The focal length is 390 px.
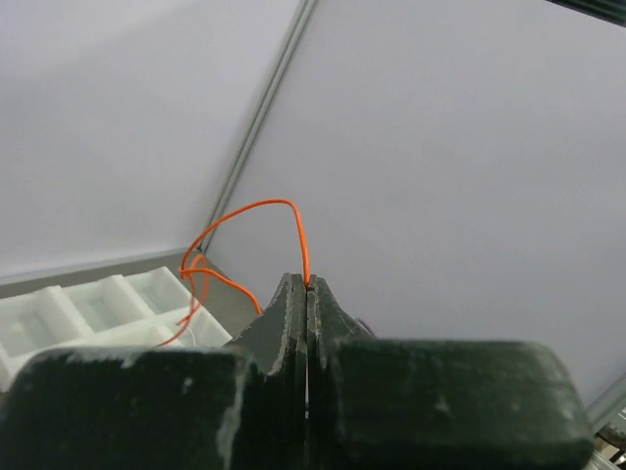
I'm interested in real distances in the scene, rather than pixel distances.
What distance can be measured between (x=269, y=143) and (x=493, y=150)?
568 millimetres

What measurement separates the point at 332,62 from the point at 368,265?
51.0 cm

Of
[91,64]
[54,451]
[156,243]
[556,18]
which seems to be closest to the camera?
[54,451]

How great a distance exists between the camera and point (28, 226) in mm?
741

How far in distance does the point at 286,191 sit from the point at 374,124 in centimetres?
29.5

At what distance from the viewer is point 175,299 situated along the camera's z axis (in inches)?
33.84

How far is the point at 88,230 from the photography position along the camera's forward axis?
855 mm

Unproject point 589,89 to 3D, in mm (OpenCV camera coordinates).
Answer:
(507, -271, 699)

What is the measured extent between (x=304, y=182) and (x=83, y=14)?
0.575m

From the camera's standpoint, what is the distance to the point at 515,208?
778mm

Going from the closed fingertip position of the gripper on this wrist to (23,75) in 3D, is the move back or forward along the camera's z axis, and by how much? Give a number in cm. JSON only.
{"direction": "forward", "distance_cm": 44.7}

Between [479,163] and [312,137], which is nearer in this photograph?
[479,163]

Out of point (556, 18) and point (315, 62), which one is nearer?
point (556, 18)

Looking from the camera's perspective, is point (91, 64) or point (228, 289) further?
point (228, 289)

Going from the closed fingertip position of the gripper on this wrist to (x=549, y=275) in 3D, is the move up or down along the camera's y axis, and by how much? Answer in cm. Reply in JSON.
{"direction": "down", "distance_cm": 5.8}

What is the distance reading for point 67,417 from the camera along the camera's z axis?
0.100ft

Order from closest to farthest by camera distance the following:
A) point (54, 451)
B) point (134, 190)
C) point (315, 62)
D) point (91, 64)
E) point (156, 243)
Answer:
point (54, 451) < point (91, 64) < point (134, 190) < point (315, 62) < point (156, 243)

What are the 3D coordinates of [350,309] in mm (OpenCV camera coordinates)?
(94, 186, 985)

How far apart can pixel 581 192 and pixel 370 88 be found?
49.4 centimetres

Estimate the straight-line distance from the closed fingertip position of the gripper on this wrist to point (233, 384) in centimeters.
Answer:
11.7

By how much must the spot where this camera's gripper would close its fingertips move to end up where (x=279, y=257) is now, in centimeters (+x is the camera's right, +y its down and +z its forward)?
(-9.4, 3.7, 92.8)

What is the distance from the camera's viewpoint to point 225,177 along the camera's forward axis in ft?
3.663

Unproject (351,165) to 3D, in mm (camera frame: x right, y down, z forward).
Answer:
(92, -175, 945)

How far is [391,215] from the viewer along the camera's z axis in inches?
35.76

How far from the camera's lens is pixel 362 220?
946mm

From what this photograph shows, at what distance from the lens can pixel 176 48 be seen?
2.511ft

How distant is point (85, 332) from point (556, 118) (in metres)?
0.934
